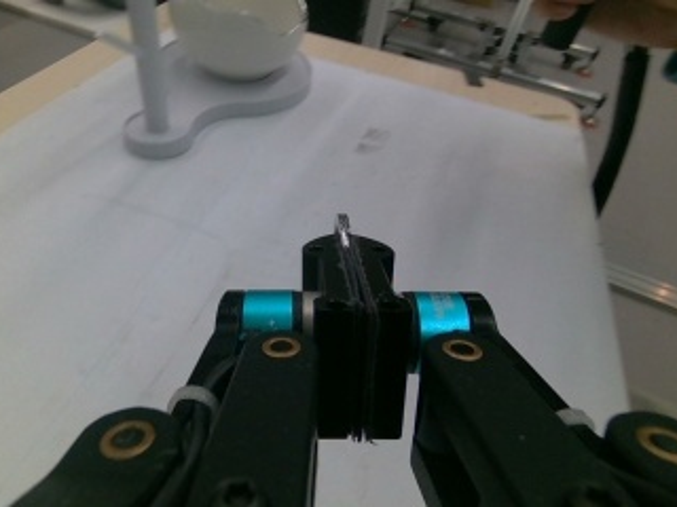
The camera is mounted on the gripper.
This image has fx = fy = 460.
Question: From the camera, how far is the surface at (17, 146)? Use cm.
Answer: 35.3 cm, roughly.

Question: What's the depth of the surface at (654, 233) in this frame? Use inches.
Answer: I'd say 59.5 in.

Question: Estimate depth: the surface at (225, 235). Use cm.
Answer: Maybe 32.8 cm.

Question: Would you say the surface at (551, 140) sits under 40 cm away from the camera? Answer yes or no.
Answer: no

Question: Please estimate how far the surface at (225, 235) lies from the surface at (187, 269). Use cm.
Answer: Around 4.1 cm.

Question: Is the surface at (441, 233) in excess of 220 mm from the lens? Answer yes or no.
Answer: yes

